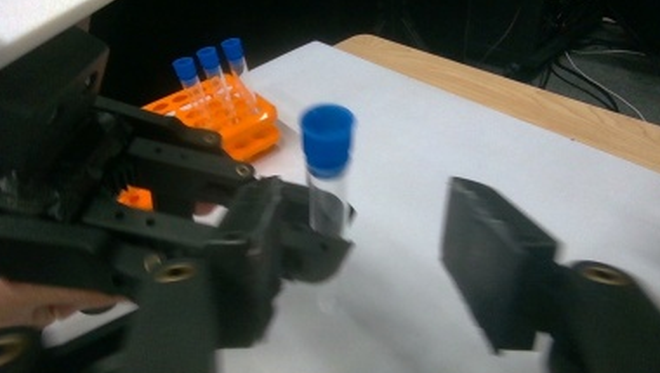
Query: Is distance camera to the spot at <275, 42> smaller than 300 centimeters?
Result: Yes
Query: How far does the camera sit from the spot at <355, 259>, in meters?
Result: 0.284 meters
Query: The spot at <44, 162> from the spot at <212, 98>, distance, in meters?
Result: 0.300 meters
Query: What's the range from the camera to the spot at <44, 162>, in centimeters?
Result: 12.3 centimeters
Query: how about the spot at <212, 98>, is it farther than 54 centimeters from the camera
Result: No
